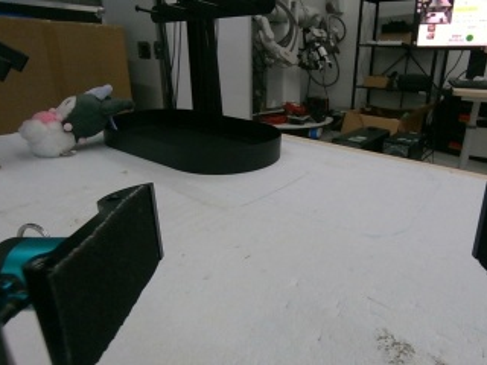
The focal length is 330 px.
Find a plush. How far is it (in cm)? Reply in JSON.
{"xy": [60, 126], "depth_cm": 41.2}
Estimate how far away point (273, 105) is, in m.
3.320
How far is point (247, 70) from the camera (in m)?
2.233
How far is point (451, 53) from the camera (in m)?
2.774
